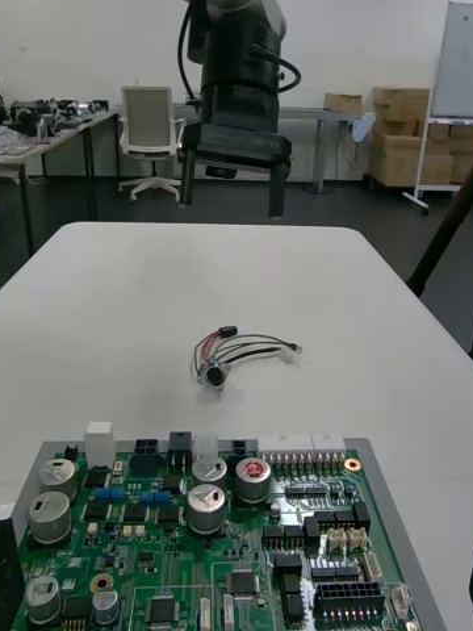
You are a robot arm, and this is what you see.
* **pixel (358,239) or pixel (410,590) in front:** pixel (410,590)
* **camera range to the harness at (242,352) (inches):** 27.6
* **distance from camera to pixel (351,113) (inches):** 181.7
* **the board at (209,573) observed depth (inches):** 9.1
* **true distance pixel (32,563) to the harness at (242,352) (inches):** 18.9
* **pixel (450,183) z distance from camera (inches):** 186.6
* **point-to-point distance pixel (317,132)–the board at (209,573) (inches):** 198.7
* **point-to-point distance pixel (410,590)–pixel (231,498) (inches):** 3.6
